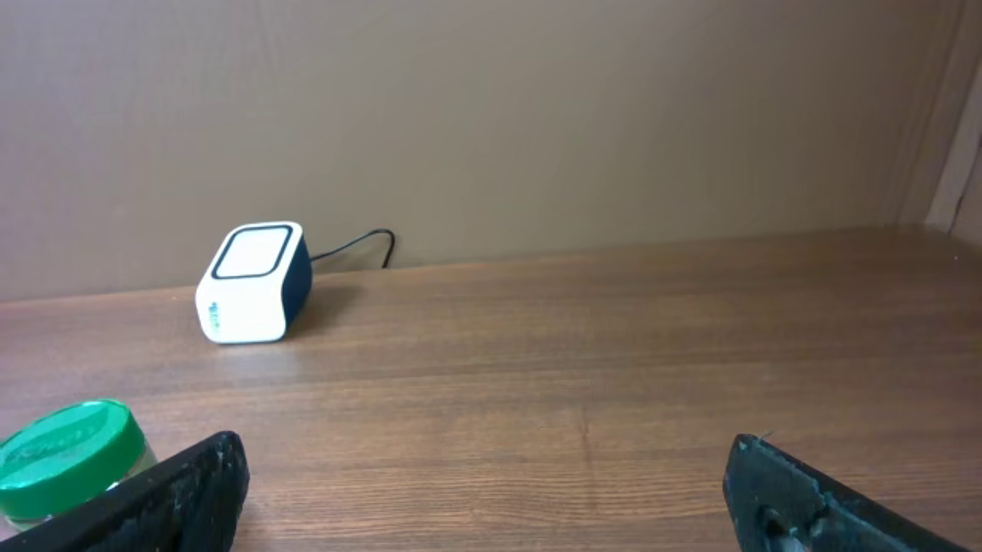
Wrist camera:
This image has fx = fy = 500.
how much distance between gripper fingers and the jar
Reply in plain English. Roughly 269 mm.
